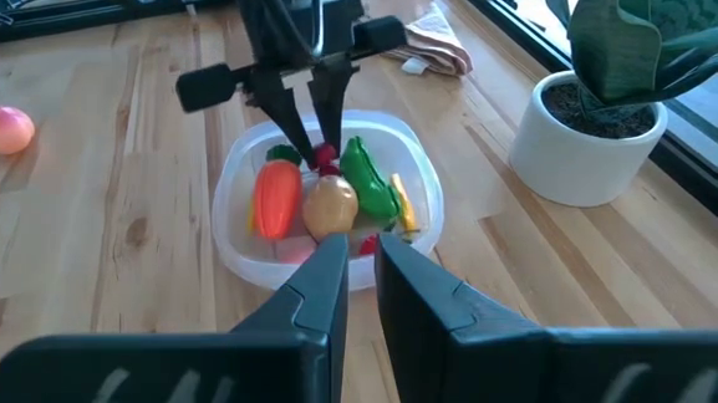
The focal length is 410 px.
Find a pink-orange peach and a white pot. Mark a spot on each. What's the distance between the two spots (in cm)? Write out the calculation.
Pink-orange peach: pixel (4, 131), depth: about 43.1 cm
White pot: pixel (579, 159), depth: about 32.5 cm
Difference in the image plane: about 55.3 cm
Depth difference = 43.1 - 32.5 = 10.6 cm
Total distance = sqrt(difference in the image plane^2 + depth difference^2) = sqrt(55.3^2 + 10.6^2) = 56.3 cm
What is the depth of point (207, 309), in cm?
31.5
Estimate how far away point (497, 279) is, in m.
0.316
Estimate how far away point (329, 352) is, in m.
0.057
